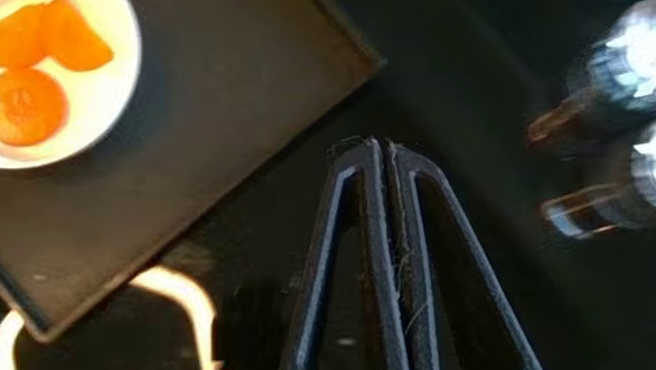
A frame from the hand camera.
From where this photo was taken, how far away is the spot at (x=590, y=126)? ~17.8 inches
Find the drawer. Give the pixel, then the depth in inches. I'd need a view that shows the drawer, and this one doesn't.
